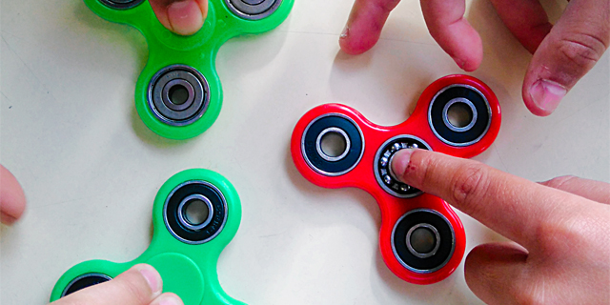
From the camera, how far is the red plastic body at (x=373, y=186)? 17.8cm
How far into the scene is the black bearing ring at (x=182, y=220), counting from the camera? 17.6cm
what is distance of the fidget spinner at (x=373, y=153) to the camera 17.9cm
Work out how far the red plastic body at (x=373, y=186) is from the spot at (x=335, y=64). 4.3cm
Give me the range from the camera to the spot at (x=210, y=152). 18.3cm
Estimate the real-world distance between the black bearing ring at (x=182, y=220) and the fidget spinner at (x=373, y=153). 6.6cm
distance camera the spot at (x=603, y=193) 16.3cm
